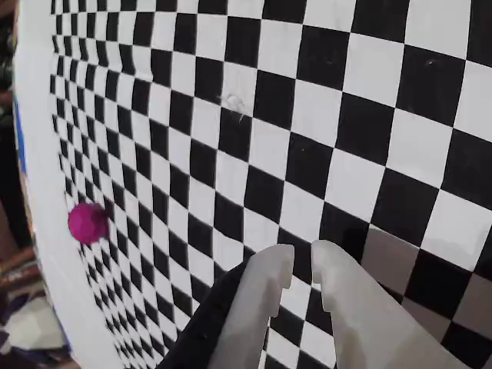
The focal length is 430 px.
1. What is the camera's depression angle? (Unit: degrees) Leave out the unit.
40
